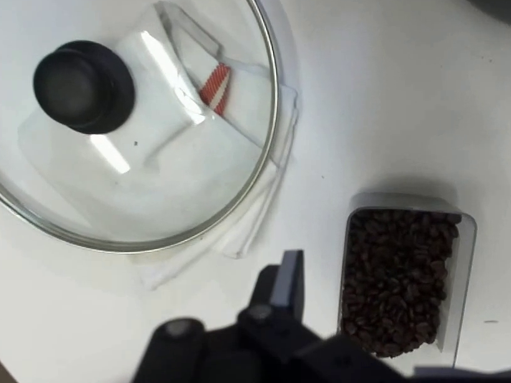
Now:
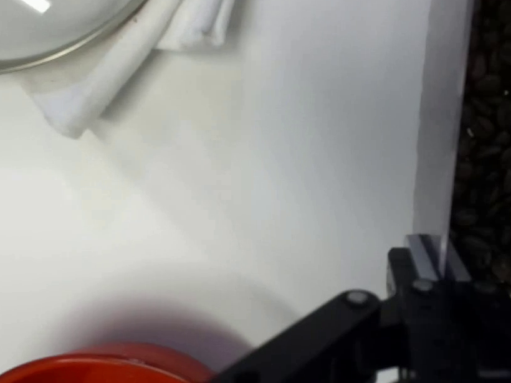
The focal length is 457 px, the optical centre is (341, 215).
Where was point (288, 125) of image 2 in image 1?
hidden
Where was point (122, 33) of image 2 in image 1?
[193, 242]
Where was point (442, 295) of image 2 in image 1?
on the gripper
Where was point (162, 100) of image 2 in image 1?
[205, 269]
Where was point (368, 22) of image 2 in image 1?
[331, 244]
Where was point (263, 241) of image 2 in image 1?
hidden
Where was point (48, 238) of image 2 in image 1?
[115, 334]
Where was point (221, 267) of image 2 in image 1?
hidden
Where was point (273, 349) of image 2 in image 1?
on the gripper
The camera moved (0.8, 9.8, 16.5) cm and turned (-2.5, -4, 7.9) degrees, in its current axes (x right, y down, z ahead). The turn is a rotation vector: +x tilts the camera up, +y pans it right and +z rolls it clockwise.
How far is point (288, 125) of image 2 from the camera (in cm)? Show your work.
Same point in image 1: hidden, so can't triangulate
Estimated depth ~ 23.4 cm
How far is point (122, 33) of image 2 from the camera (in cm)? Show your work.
Same point in image 1: (193, 242)
Lens distortion: small
Without the rotation = (193, 242) rotated by (2.5, 4, -7.9) degrees = (231, 239)
Shift in y = 239 - 33 = 206 px
Pixels from centre = 239 - 215 = 24 px
Depth = (focal length * move down - pixels from centre * move ahead) / shift = (457 * 9.8 - 24 * 16.5) / 206 = (4478.6 - 396) / 206 = 4082.6 / 206 = 19.8 cm
